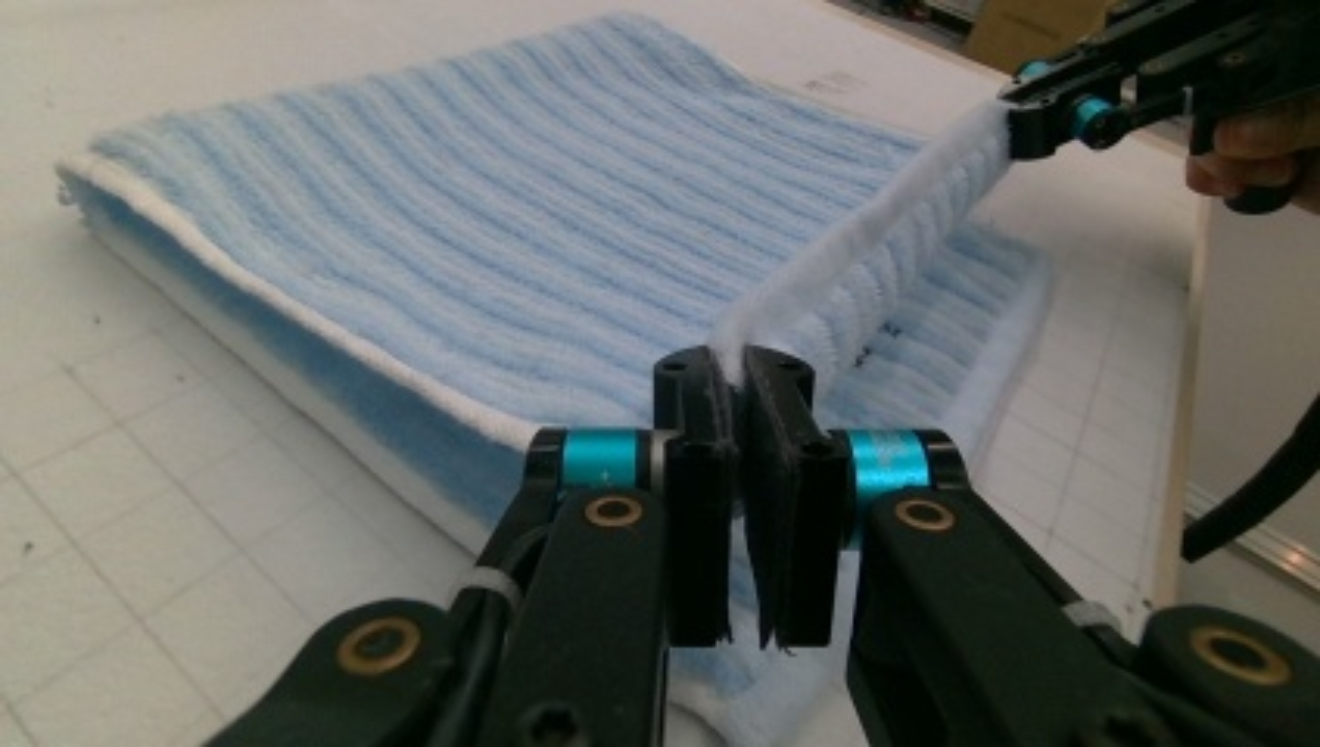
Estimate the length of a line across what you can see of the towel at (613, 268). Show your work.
Physical size ≈ 24.3 cm
Opposite edges: (229, 343), (975, 198)
Size in the image = √((975 - 229)² + (343 - 198)²) = 760 px
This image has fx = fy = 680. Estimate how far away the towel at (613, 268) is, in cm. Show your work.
Depth = focal length · physical size / size in the image = 680 · 24.3 / 760 = 21.7 cm
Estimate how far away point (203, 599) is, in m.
0.130
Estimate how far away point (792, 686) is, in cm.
14.0
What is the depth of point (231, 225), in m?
0.196
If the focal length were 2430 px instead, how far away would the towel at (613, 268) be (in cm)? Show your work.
Depth = focal length · physical size / size in the image = 2430 · 24.3 / 760 = 77.7 cm
